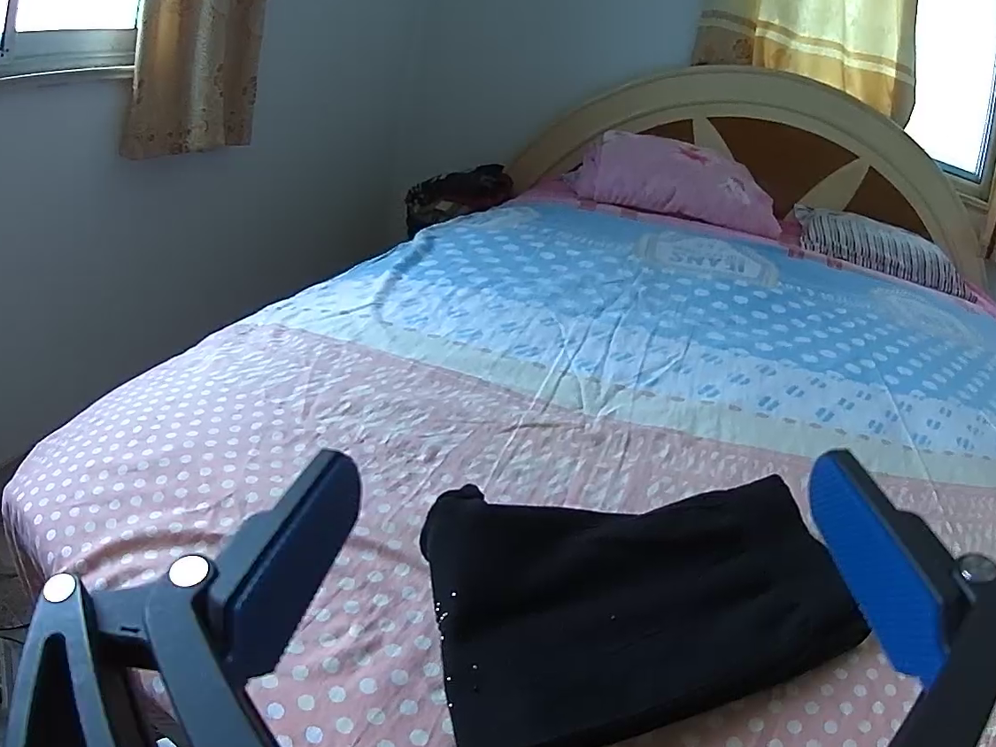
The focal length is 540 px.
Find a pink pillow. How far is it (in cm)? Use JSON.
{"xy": [648, 173], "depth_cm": 152.9}
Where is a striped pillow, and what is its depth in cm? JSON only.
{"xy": [845, 236], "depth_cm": 156.5}
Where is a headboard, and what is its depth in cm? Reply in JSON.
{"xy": [820, 149], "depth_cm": 176.5}
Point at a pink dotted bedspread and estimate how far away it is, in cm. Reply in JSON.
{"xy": [196, 444], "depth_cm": 35.1}
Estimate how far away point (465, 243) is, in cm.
101.4
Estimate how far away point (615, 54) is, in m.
1.893
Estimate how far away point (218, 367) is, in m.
0.467
